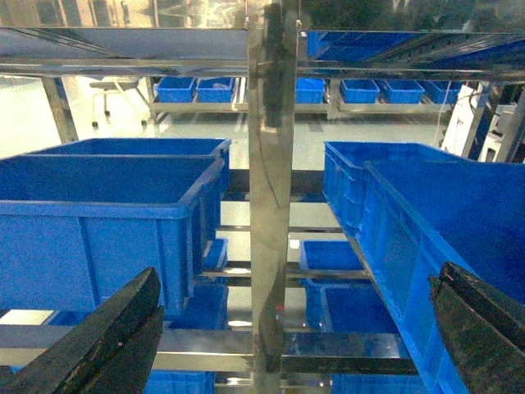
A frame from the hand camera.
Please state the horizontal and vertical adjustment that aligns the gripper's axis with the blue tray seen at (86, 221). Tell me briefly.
Move 24.0 cm left and 16.2 cm down.
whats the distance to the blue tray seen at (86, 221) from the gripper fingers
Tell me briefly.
My estimate: 40.2 cm.
